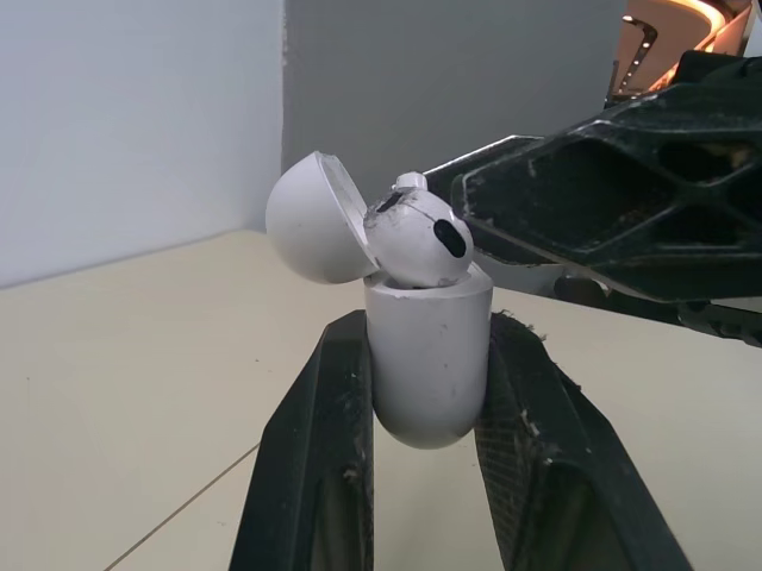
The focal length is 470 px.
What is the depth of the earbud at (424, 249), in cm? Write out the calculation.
Real size ≈ 1.7 cm
Edges: (382, 199), (454, 283)
Size in pixels = √((454 - 382)² + (283 - 199)²) = 111 px
Depth = focal length × real size / size in pixels = 470 × 1.7 / 111 = 7.2 cm
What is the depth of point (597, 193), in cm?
6.1
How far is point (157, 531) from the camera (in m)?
0.227
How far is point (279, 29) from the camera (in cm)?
74.5
